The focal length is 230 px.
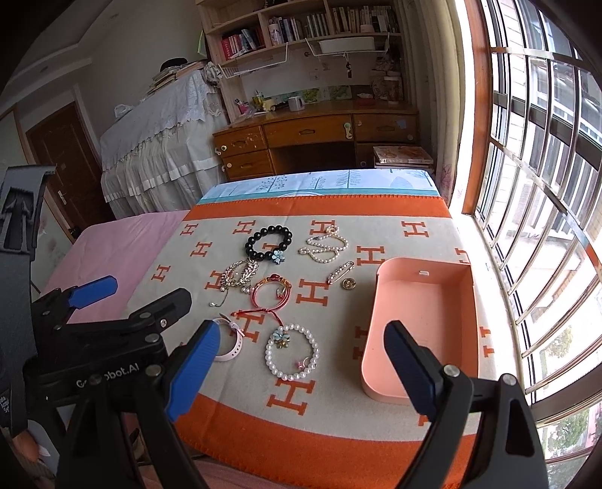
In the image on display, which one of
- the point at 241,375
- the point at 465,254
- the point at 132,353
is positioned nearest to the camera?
the point at 132,353

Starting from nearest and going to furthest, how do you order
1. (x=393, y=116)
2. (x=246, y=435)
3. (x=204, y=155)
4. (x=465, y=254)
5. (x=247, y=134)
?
(x=246, y=435) → (x=465, y=254) → (x=393, y=116) → (x=247, y=134) → (x=204, y=155)

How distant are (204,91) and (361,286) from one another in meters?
1.562

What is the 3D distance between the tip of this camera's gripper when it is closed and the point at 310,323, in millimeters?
177

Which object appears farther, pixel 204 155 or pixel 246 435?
pixel 204 155

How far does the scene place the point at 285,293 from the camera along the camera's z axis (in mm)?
336

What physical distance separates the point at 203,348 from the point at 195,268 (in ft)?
1.232

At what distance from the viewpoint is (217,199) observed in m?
0.629

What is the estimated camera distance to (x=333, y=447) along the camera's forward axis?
0.181m

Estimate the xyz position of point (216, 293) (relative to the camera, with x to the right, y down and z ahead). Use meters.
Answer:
(-0.146, 0.058, 0.370)

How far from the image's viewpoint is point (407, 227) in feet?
1.277

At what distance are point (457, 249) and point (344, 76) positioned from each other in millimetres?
1513

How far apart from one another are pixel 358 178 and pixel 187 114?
4.212ft

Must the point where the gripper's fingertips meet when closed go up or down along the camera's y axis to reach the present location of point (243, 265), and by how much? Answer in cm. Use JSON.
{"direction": "up", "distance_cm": 2.6}

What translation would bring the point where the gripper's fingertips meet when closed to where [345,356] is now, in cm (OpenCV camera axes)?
(5.1, 8.1, 12.7)

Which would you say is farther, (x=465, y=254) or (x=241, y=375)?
(x=465, y=254)

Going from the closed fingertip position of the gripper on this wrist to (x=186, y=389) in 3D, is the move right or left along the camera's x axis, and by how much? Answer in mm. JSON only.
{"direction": "left", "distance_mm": 46}

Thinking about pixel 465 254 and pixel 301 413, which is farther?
pixel 465 254

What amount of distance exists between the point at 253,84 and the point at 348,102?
2.498 ft

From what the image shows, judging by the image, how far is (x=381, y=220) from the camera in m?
0.416

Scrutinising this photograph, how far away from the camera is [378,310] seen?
0.937 feet

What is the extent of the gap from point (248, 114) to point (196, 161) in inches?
19.93

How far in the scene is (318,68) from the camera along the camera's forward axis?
1.184 m

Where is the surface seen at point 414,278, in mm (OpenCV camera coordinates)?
(159, 27, 297)

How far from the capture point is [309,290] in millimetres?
337

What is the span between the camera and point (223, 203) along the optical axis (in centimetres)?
59.3

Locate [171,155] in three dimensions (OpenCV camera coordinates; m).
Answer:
(-0.876, -0.696, 1.260)
